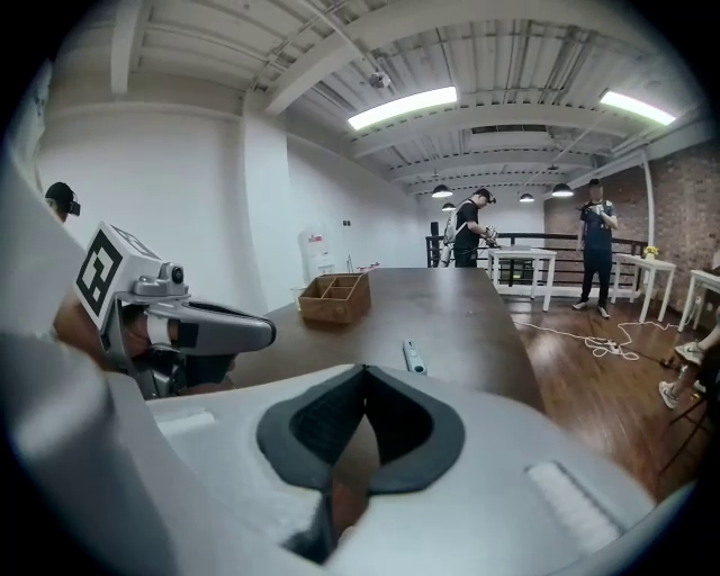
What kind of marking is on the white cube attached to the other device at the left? It has a black and white square pattern, like a printed visual marker.
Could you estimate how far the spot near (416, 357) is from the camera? 0.27 m
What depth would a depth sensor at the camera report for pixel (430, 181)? 4.75 m
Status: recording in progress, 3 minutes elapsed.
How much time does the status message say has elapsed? The status message says 3 minutes have elapsed.
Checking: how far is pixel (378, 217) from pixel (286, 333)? 3.53 m
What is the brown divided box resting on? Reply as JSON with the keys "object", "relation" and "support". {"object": "brown divided box", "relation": "on", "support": "dark table"}
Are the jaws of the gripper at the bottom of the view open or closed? Slightly open, tips together
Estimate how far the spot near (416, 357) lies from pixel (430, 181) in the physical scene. 5.96 m
